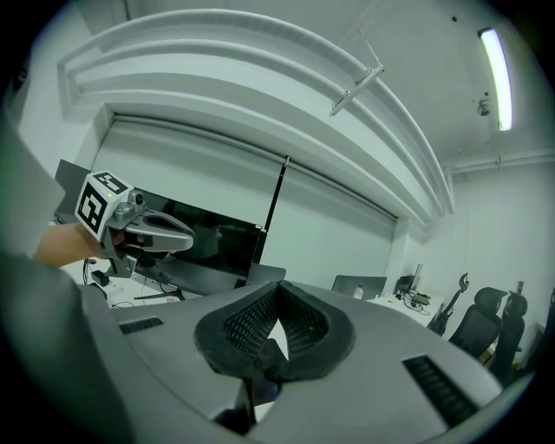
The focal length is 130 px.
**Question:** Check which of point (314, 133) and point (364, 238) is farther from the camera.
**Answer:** point (364, 238)

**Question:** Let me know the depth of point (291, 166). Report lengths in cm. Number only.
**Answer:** 105.3

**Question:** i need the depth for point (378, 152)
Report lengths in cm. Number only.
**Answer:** 96.0

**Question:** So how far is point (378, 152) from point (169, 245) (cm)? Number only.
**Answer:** 150.4

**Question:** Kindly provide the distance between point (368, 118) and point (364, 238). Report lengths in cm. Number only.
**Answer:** 120.2

